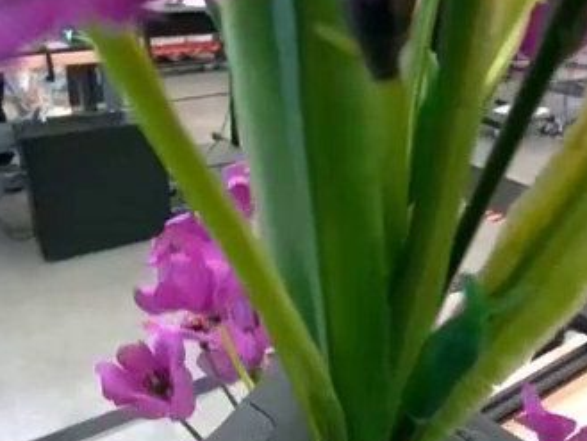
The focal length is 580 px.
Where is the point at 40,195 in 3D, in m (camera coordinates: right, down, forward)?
(-1.073, -0.104, 2.424)

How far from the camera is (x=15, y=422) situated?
1.665 m

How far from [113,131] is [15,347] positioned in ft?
3.188

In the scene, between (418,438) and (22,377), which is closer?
(418,438)

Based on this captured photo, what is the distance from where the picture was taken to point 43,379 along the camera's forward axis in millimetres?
1841

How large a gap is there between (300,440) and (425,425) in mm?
15

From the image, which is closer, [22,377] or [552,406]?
[552,406]

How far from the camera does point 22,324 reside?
2.122 metres

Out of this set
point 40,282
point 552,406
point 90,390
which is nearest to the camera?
point 552,406

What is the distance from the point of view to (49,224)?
8.143ft

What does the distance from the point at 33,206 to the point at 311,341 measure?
2608mm

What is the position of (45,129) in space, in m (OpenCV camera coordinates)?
(-1.060, -0.386, 2.460)

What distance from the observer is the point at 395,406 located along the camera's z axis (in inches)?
2.83

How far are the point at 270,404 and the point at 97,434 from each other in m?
1.757

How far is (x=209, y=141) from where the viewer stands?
3.644 metres

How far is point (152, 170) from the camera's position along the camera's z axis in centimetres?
258.7

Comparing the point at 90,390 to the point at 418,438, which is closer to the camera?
the point at 418,438

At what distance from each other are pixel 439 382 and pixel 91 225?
2658mm

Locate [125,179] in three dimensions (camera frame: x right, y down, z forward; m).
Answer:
(-0.743, -0.179, 2.552)

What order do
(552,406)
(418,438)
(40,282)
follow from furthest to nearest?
(40,282) → (552,406) → (418,438)

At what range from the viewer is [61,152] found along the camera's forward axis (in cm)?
240.1

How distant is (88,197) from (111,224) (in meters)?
0.165

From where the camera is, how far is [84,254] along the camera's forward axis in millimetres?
2602
